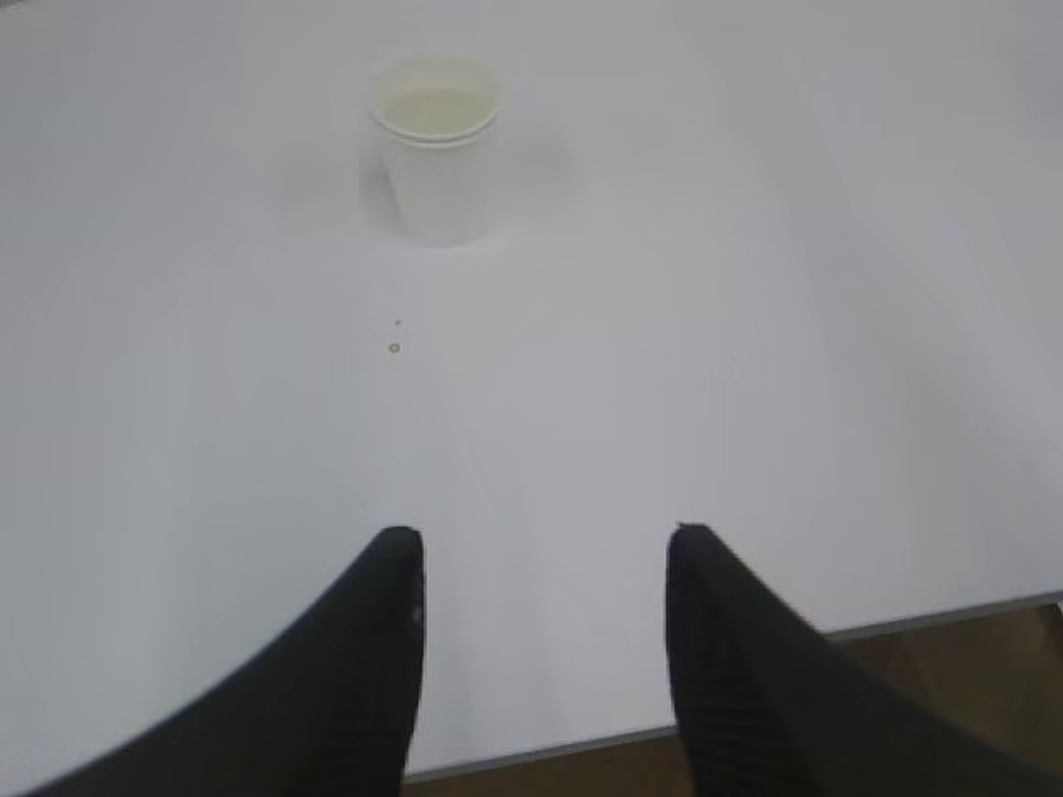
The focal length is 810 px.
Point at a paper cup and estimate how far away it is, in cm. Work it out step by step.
Pixel: (434, 108)
Edges: (434, 57), (434, 244)
Span in the image = 244 − 57 = 187 px
Actual span ≈ 10.4 cm
Distance from the camera = focal length × actual span / span in the image = 810 × 10.4 / 187 = 45.0 cm
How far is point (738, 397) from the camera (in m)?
0.427
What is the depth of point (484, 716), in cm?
33.6
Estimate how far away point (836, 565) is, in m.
0.373
